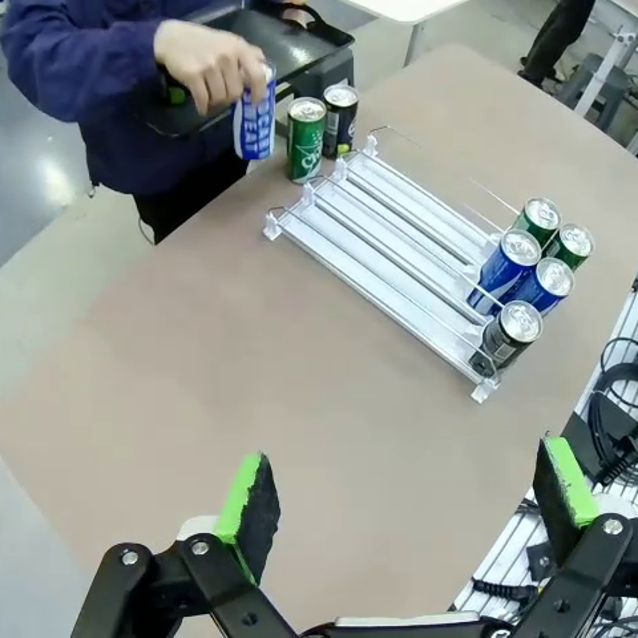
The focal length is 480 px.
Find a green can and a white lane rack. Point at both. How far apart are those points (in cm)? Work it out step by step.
Green can: pixel (305, 137), depth ≈ 62.4 cm
White lane rack: pixel (395, 239), depth ≈ 68.5 cm
Gap in the image plane ≈ 18.5 cm
Depth gap = 68.5 − 62.4 = 6.1 cm
Distance = √(gap in the image plane² + depth gap²) = √(18.5² + 6.1²) = 19.5 cm
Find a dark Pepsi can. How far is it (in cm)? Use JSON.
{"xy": [339, 118], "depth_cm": 65.9}
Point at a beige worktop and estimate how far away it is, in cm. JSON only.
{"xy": [210, 374], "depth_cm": 57.0}
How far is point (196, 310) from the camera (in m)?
0.601
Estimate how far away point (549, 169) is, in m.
0.823
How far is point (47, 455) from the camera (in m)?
0.491
